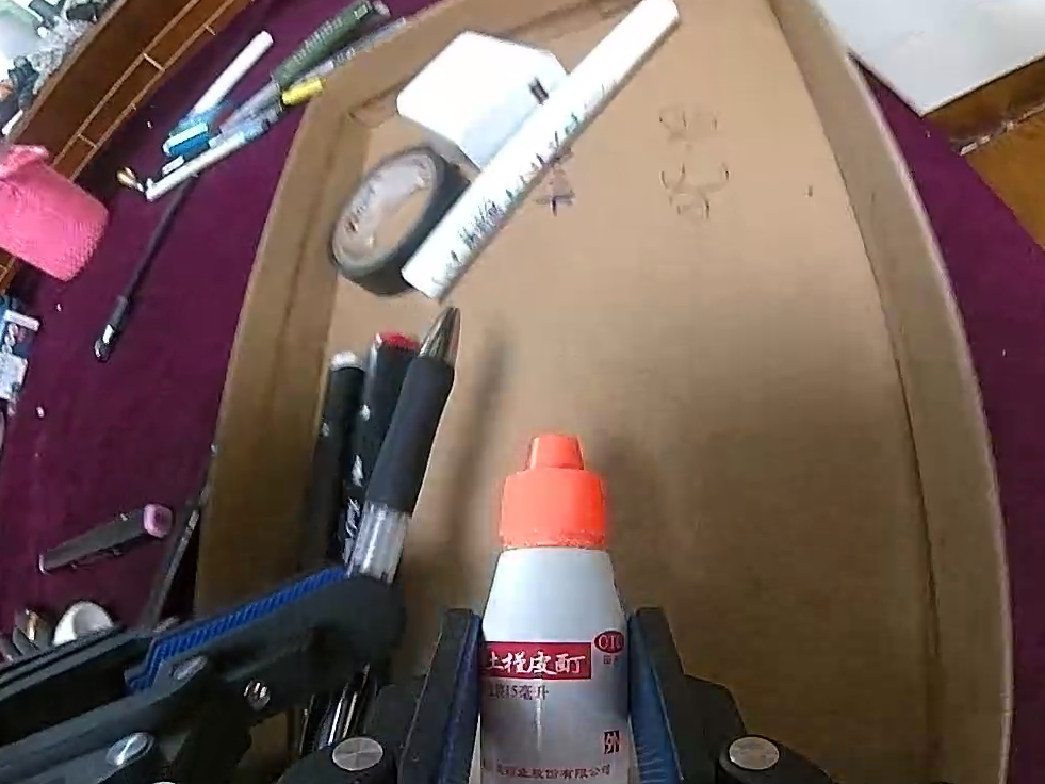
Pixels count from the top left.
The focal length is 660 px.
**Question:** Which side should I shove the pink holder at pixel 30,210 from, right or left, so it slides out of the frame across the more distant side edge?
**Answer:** Left.

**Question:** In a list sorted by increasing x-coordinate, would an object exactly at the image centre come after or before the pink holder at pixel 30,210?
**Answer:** After.

